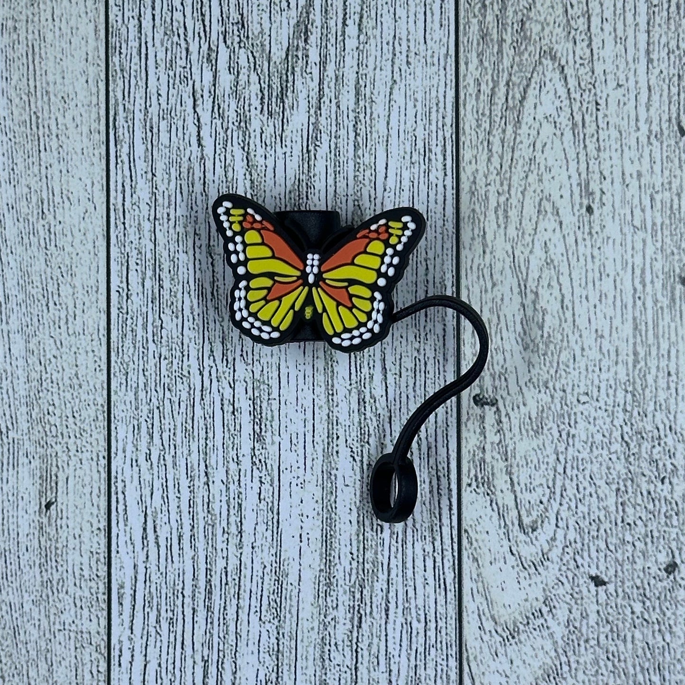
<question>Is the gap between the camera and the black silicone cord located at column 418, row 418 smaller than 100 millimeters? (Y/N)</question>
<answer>N</answer>
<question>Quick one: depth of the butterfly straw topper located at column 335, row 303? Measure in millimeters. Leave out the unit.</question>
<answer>219</answer>
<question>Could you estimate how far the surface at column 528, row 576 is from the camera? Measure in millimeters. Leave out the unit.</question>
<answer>232</answer>
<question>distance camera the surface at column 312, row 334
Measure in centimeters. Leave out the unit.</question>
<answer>22.4</answer>
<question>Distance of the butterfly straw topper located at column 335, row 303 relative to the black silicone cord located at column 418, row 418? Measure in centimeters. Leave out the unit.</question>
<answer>2.7</answer>
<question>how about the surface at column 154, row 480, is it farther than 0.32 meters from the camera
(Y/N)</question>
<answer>N</answer>
